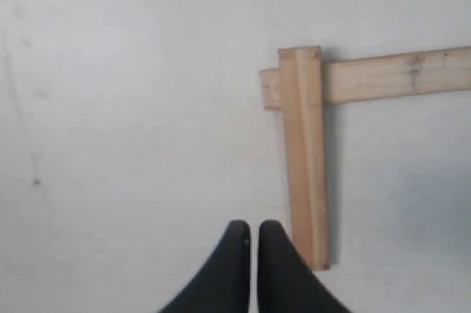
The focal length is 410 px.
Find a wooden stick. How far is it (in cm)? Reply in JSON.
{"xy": [300, 82], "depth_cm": 17.2}
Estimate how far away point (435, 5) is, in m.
0.176
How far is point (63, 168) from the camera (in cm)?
20.9
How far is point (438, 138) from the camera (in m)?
0.190
